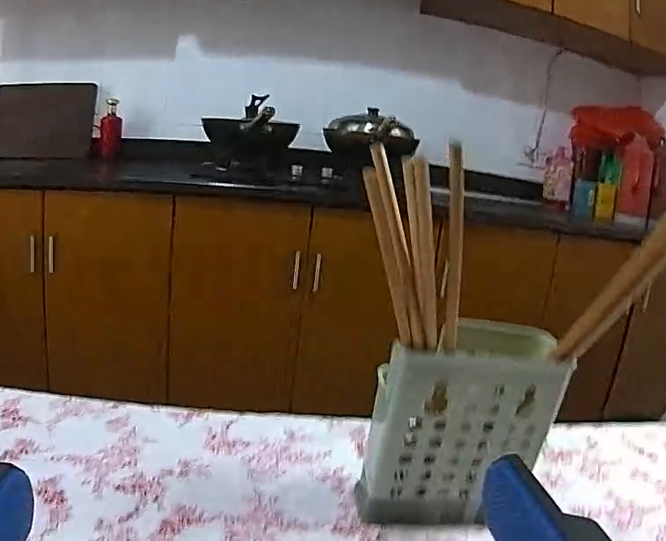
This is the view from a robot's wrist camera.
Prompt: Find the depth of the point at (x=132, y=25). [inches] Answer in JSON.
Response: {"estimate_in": 71.7}

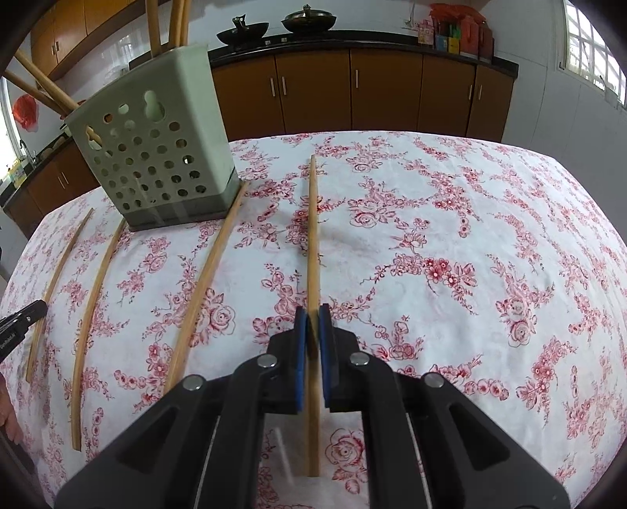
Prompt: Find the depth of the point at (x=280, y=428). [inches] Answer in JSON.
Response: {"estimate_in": 3.7}

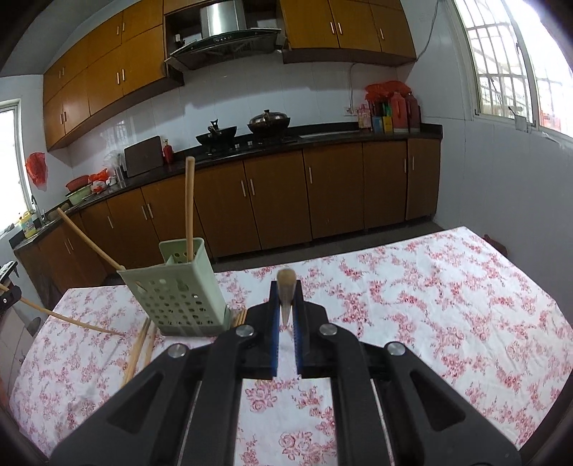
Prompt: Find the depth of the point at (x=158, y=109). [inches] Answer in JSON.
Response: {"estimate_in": 60.0}

